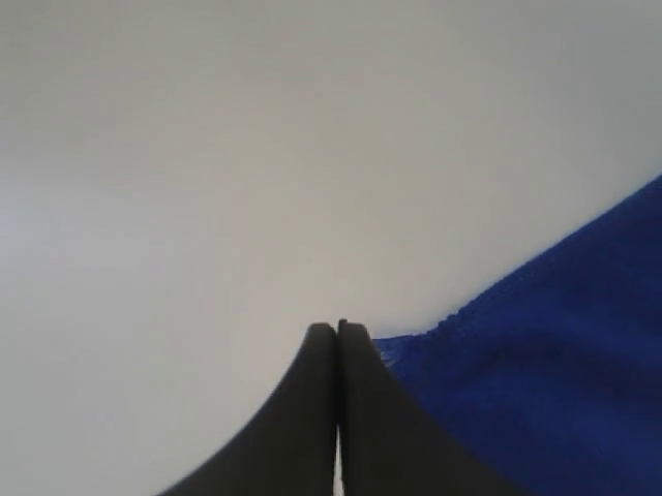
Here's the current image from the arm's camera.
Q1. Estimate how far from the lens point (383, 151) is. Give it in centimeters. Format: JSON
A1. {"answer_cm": 22.2}

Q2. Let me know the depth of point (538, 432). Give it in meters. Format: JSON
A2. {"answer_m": 0.194}

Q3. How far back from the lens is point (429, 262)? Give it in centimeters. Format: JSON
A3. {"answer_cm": 21.1}

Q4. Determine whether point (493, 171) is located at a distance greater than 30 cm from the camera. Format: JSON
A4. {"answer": false}

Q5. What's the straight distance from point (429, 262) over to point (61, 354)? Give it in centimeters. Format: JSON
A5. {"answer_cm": 18.6}

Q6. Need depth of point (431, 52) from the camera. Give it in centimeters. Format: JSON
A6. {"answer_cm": 22.1}

